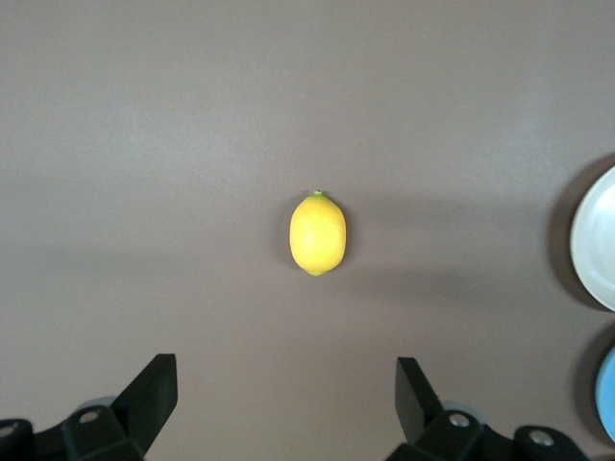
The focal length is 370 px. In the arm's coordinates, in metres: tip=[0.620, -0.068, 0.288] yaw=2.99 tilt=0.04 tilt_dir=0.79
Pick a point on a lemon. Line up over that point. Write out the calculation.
Lemon: pixel (317, 233)
Spot straight below the gripper: (305, 266)
Offset right in the image ≈ 0.013 m
Offset up in the image ≈ 0.035 m
Image right, in the arm's axes = (cos(yaw), sin(yaw)) = (cos(2.99), sin(2.99)) = (-0.989, 0.151)
Image up, in the arm's axes = (-sin(yaw), cos(yaw)) = (-0.151, -0.989)
Move = offset right · image right + offset up · image up = 0.013 · (-0.989, 0.151) + 0.035 · (-0.151, -0.989) = (-0.018, -0.033) m
New position = tip + move = (0.620, -0.068) + (-0.018, -0.033) = (0.602, -0.101) m
Length of the move = √((-0.018)² + (-0.033)²) = 0.038 m
Lined up already (within 0.02 m)? 0.038 ≥ 0.02, so no
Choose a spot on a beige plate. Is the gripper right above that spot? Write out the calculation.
Beige plate: pixel (593, 241)
Spot straight below the gripper: (305, 266)
Offset right in the image ≈ 0.336 m
Offset up in the image ≈ 0.015 m
Image right, in the arm's axes = (cos(yaw), sin(yaw)) = (cos(2.99), sin(2.99)) = (-0.989, 0.151)
Image up, in the arm's axes = (-sin(yaw), cos(yaw)) = (-0.151, -0.989)
Move = offset right · image right + offset up · image up = 0.336 · (-0.989, 0.151) + 0.015 · (-0.151, -0.989) = (-0.335, 0.036) m
New position = tip + move = (0.620, -0.068) + (-0.335, 0.036) = (0.285, -0.032) m
Length of the move = √((-0.335)² + 0.036²) = 0.337 m
Lined up (within 0.02 m)? 0.337 ≥ 0.02, so no
